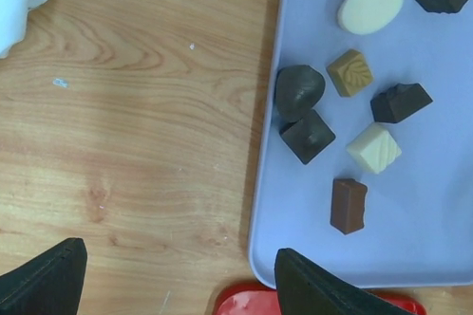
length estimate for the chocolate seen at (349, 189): 4 cm.
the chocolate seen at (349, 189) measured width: 2 cm.
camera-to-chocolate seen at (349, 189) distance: 28 cm.
